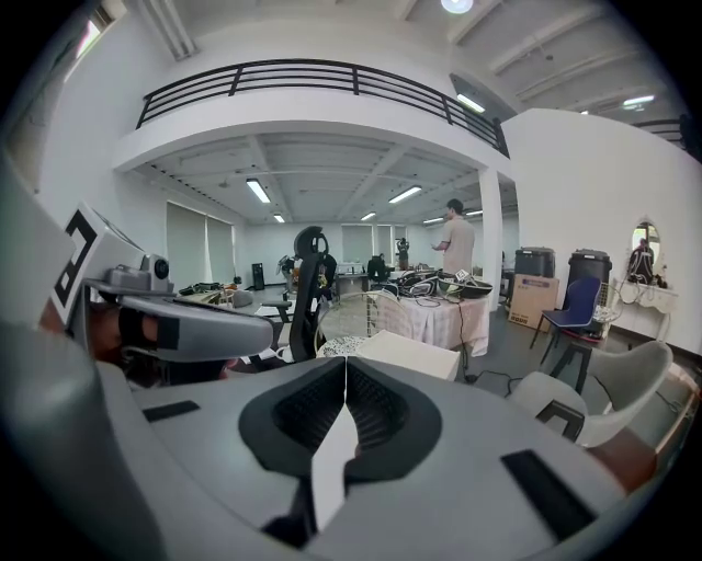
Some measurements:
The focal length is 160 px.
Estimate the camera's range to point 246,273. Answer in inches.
200.2 inches.
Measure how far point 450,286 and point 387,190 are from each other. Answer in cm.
About 350.6 centimetres, straight-line.
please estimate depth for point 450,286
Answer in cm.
I'd say 104.3 centimetres.
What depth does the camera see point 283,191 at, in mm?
It's about 3620 millimetres away.
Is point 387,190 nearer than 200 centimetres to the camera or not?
No
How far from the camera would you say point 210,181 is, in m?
It's 2.437 metres away.
